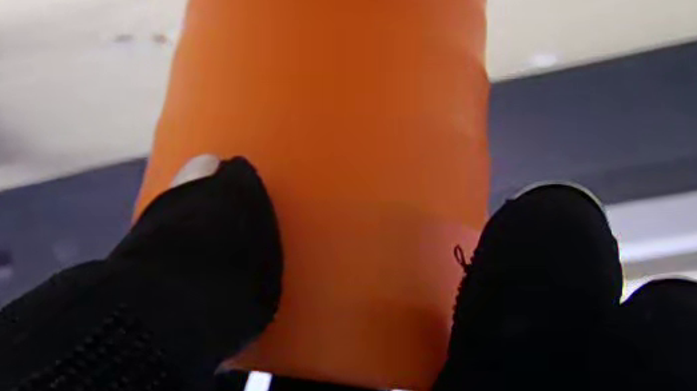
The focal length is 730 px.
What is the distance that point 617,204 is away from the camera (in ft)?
1.629

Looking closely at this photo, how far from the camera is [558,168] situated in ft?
1.633

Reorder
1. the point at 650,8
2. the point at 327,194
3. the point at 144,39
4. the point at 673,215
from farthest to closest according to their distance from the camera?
1. the point at 673,215
2. the point at 650,8
3. the point at 144,39
4. the point at 327,194

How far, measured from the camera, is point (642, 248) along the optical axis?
490mm

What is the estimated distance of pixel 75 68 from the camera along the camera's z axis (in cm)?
24.2

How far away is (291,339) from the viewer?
115 mm

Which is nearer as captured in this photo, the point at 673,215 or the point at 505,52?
the point at 505,52

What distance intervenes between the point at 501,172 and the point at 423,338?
39.2 cm

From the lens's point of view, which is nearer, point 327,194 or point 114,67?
point 327,194

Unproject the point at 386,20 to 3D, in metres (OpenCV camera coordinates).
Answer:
(0.006, -0.029, 0.131)

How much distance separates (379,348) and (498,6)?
18.7cm

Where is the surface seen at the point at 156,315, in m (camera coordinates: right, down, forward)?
(-0.021, 0.013, 0.078)

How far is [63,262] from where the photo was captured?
0.590 meters

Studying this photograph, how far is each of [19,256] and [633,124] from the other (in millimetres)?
470

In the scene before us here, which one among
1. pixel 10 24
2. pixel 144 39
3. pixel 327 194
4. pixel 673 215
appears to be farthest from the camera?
pixel 673 215

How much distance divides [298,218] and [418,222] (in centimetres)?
2.0

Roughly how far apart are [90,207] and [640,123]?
0.406 metres

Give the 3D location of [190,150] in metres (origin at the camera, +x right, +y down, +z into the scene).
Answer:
(-0.028, -0.008, 0.128)

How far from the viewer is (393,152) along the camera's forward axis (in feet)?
0.409

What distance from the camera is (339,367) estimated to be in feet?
0.379

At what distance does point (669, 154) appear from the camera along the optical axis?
49.2cm

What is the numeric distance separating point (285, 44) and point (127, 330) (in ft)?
0.222
